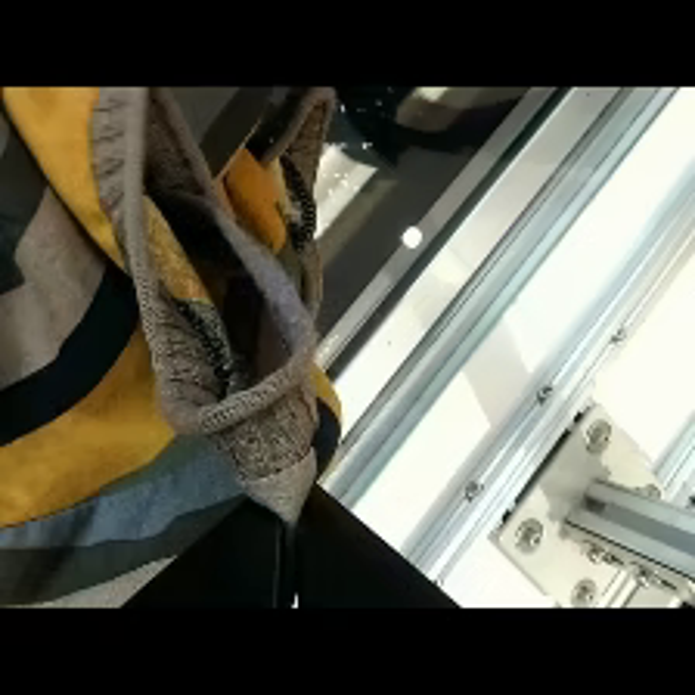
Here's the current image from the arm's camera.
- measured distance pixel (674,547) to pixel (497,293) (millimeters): 161
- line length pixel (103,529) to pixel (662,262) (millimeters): 422
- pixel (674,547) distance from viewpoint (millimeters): 387
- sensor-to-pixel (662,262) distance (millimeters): 459
